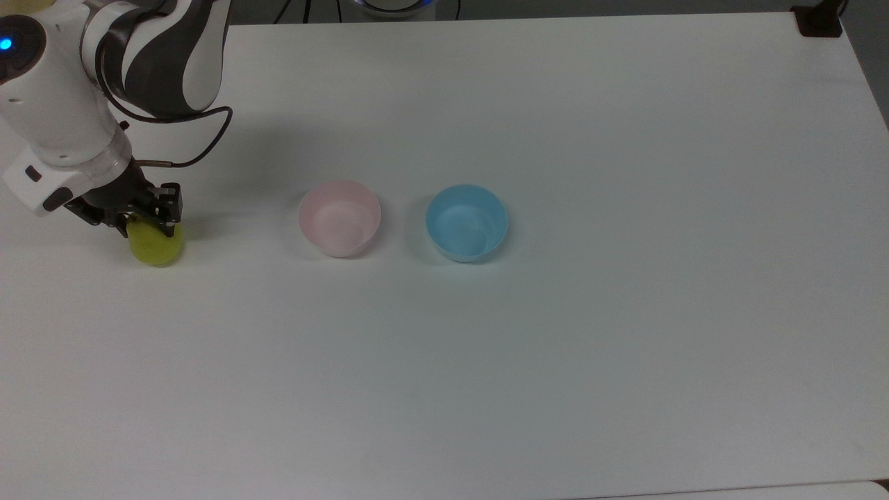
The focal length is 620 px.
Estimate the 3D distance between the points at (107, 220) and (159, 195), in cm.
9.3
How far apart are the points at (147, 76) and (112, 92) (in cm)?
6.4
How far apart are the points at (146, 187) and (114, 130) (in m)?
0.109
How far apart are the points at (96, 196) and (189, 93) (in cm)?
20.0
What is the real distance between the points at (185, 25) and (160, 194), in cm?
25.3
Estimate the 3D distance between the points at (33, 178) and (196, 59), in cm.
22.4
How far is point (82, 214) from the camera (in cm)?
79.3
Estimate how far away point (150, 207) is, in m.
0.807
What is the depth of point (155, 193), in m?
0.774
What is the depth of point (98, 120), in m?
0.634
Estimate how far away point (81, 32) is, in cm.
60.0
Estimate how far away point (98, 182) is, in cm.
67.8
